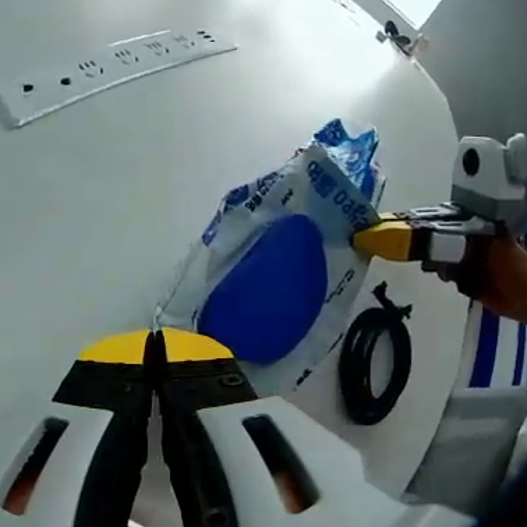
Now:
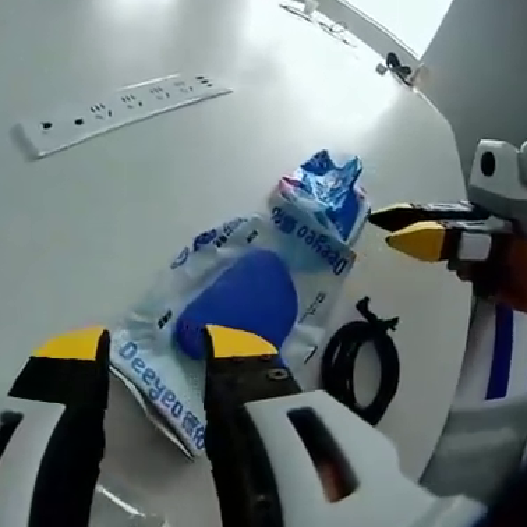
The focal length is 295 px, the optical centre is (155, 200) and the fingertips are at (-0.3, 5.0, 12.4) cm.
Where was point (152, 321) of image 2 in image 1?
[181, 309]
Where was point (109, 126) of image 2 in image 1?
[99, 86]
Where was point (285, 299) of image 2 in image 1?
[315, 275]
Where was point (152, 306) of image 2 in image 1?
[179, 290]
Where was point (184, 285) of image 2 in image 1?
[212, 262]
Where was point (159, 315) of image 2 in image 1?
[184, 302]
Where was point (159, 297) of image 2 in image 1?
[187, 279]
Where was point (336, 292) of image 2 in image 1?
[363, 271]
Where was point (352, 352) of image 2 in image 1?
[370, 340]
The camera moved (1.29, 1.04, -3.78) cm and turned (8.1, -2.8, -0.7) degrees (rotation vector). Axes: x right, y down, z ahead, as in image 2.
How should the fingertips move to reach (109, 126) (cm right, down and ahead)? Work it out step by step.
Match in image 1: (99, 86)
Lens distortion: too large to triangulate
Depth by eye ≈ 29.8 cm
Right of the camera ≈ -4.8 cm
Down from the camera ≈ -7.8 cm
Offset = (right, down, depth) − fingertips = (-4.8, -7.8, 29.8) − (-0.3, 5.0, 12.4) = (-4.5, -12.8, 17.4) cm
Is that point where the fingertips would close? no
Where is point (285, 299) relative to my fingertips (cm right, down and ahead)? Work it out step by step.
Match in image 1: (315, 275)
Lens distortion: too large to triangulate
Depth by eye ≈ 21.0 cm
Right of the camera ≈ 10.3 cm
Down from the camera ≈ 7.9 cm
Offset = (right, down, depth) − fingertips = (10.3, 7.9, 21.0) − (-0.3, 5.0, 12.4) = (10.6, 2.9, 8.6) cm
Is that point where the fingertips would close? no
